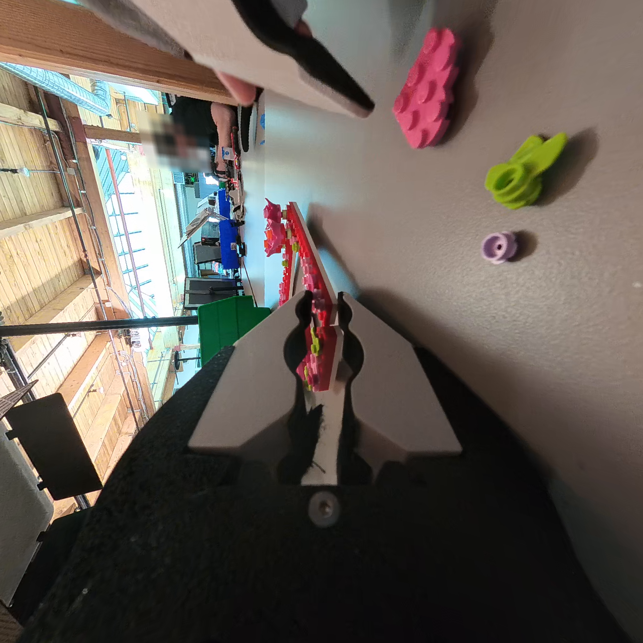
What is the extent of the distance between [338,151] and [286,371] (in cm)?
13.5

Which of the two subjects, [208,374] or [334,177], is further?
[334,177]

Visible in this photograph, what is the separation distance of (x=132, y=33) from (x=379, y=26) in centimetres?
9.4

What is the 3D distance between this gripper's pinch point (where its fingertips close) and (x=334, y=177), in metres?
0.072

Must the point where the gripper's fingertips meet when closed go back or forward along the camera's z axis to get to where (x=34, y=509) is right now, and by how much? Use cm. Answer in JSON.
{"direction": "forward", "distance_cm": 30.5}

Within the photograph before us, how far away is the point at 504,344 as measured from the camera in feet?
0.227

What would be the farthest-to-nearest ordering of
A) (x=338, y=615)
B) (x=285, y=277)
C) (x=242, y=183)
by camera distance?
(x=242, y=183), (x=285, y=277), (x=338, y=615)

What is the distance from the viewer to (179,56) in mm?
96

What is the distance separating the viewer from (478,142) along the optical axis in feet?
0.238

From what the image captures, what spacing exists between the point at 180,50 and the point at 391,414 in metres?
0.138

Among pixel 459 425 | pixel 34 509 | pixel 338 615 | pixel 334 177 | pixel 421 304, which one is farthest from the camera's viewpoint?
pixel 34 509

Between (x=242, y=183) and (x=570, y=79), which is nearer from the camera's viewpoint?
(x=570, y=79)

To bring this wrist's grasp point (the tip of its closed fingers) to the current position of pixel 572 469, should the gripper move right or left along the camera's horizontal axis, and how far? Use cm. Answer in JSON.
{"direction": "right", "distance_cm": 5.3}

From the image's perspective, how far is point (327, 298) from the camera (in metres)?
0.142

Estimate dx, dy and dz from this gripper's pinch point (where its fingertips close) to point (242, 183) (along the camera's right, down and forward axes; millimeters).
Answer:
(-342, -580, 1012)

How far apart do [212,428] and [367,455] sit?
0.134ft

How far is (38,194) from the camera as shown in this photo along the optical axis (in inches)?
161.89

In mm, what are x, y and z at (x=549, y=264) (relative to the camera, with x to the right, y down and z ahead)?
(49, -12, 58)

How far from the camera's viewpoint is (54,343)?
13.904 feet

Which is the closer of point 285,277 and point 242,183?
point 285,277

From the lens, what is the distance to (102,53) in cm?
102.0

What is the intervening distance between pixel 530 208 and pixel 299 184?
0.203 m

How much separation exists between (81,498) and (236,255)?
471.6 centimetres

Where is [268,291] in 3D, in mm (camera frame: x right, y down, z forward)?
(-87, -48, 439)

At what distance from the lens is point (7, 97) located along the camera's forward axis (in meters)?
3.578

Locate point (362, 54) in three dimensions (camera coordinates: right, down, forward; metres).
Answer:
(0.019, -0.122, 0.123)

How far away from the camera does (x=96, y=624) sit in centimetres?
3.8
